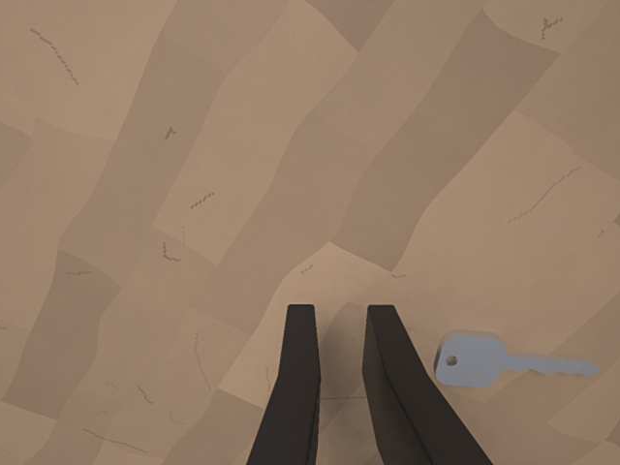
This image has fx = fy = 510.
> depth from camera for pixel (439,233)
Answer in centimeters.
Along the camera's viewing axis, pixel (439,233) is 14.4cm out.
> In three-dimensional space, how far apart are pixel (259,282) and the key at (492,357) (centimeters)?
Pixel (259,282) and the key at (492,357) are 7.6cm apart.
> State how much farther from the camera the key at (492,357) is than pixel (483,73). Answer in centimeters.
Measured from the camera, the key at (492,357) sits behind pixel (483,73) by 3.6cm.
